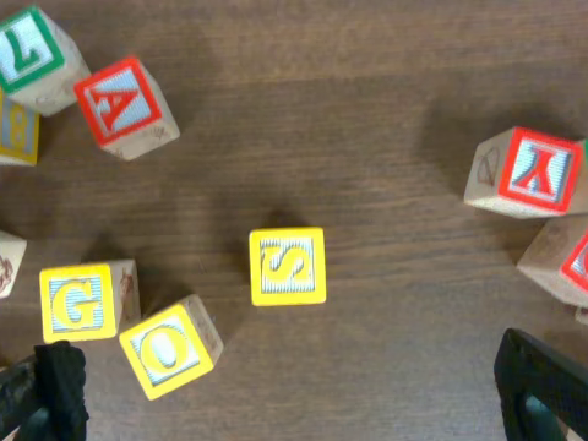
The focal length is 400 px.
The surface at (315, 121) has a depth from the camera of 20 cm.
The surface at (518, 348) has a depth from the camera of 8 cm.
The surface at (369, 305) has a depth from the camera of 20 cm.
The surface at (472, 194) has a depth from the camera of 19 cm.
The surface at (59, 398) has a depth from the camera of 8 cm.
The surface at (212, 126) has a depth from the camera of 20 cm.
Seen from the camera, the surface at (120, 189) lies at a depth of 20 cm.
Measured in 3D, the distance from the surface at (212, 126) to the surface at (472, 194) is 13 cm.
